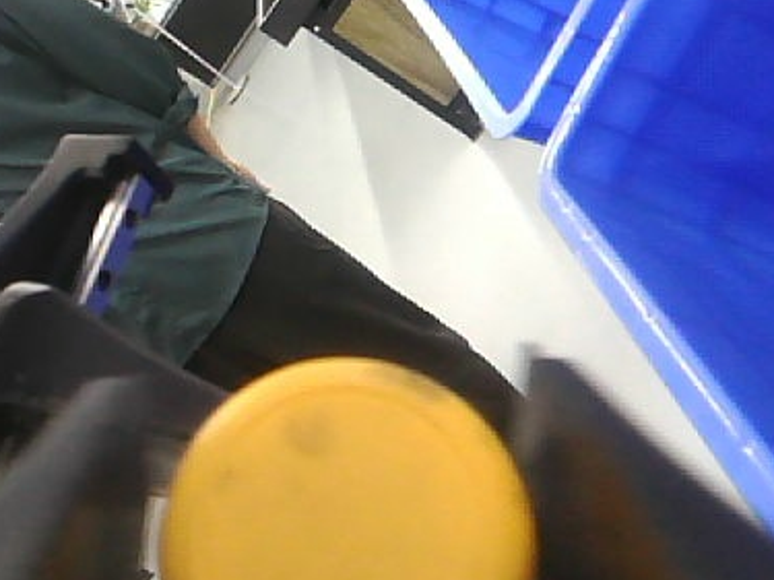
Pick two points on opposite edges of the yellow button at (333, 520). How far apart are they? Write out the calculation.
Physical span ≈ 3.6 cm
Opposite edges: (166, 520), (533, 520)
Apparent span = 533 − 166 = 367 px
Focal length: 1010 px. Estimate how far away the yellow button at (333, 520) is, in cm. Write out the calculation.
Distance from the camera = focal length × physical span / apparent span = 1010 × 3.6 / 367 = 9.9 cm
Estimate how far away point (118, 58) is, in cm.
127.5
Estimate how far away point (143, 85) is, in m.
1.29
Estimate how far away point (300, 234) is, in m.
1.28
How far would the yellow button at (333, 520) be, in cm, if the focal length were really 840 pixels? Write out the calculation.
Distance from the camera = focal length × physical span / apparent span = 840 × 3.6 / 367 = 8.2 cm
